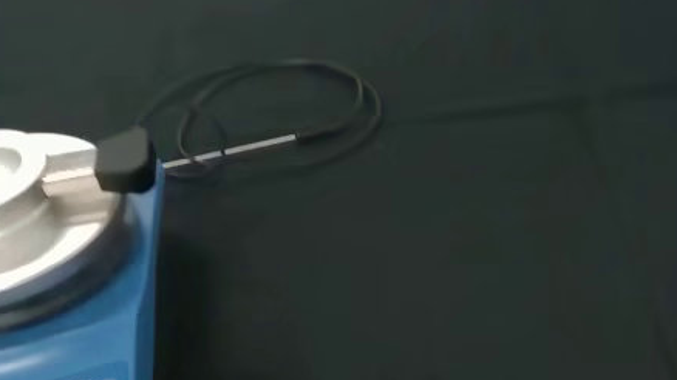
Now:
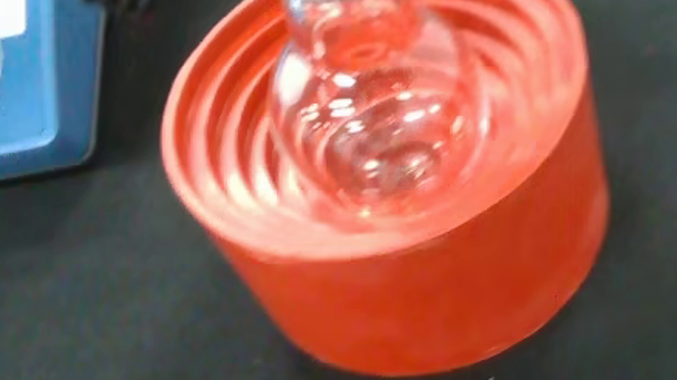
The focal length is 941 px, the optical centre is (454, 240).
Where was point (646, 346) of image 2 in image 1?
out of view
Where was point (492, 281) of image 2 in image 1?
out of view
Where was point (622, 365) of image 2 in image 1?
out of view
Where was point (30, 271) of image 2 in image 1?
out of view
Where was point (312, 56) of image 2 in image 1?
out of view
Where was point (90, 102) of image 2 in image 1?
out of view
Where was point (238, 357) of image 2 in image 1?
out of view
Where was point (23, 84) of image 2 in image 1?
out of view
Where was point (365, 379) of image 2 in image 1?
out of view
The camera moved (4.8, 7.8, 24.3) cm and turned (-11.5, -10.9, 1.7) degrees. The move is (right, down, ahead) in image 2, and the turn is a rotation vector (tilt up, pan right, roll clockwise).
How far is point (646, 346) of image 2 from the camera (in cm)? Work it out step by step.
In image 1: out of view, so can't triangulate
Depth by eye ≈ 20.7 cm
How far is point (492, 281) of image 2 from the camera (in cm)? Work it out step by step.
In image 1: out of view, so can't triangulate
Depth by eye ≈ 19.4 cm
